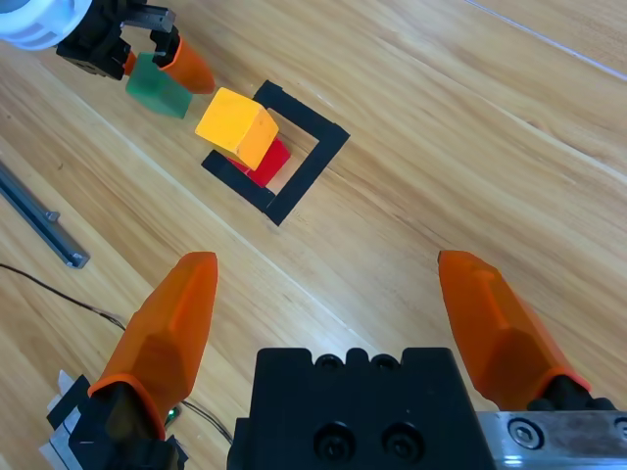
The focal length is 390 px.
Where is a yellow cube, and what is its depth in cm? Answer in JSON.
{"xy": [235, 127], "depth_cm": 27.3}
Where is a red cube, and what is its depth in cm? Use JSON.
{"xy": [266, 162], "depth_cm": 32.2}
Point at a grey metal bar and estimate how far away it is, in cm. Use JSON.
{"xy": [39, 220], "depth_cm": 38.5}
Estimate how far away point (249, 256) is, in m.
0.343
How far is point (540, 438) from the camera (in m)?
0.072
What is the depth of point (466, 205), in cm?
30.6
